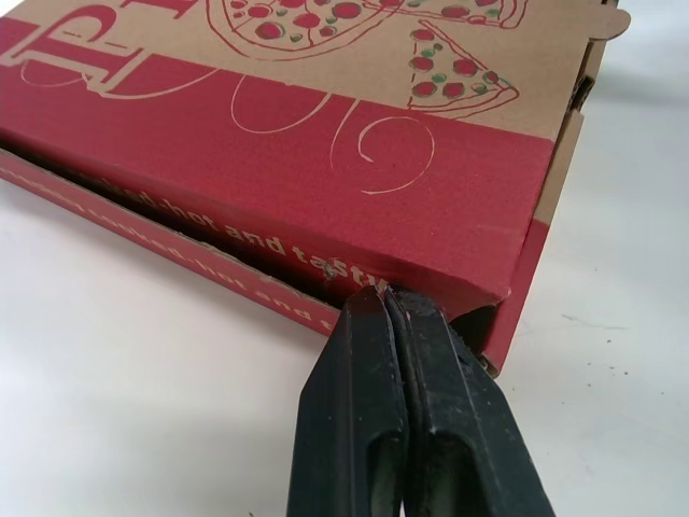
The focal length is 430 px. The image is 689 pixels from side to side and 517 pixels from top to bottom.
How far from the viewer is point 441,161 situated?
10.2cm

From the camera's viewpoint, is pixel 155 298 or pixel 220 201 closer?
pixel 220 201

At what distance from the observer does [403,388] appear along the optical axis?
6.4 cm

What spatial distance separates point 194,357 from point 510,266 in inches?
4.69

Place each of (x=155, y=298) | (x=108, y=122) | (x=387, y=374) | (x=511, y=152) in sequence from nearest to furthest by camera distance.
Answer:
(x=387, y=374) < (x=511, y=152) < (x=108, y=122) < (x=155, y=298)

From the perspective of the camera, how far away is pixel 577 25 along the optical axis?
0.128 meters

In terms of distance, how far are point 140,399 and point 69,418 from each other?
0.025 meters

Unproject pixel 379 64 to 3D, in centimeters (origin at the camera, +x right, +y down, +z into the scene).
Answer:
(1.0, -5.9, 12.8)

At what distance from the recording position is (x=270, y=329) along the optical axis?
0.523ft

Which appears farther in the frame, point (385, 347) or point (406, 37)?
point (406, 37)

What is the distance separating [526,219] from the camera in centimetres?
9.1

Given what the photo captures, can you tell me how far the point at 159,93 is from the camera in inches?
5.25

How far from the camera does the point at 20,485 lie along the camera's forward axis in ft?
0.457

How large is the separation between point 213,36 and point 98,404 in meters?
0.137

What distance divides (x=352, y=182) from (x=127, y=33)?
11.7 cm

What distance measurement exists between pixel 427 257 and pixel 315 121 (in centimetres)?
5.3

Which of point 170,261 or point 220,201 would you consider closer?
point 220,201

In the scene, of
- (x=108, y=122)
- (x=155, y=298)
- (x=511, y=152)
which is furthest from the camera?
(x=155, y=298)

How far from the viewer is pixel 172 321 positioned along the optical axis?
16.3 cm

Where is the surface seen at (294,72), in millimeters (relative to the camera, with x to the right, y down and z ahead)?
(-16, -58, 131)

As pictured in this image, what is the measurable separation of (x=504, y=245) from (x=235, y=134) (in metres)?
0.077

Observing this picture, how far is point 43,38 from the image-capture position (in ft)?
0.525

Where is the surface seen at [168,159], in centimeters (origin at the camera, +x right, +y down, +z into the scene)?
(-4.9, -2.8, 11.6)
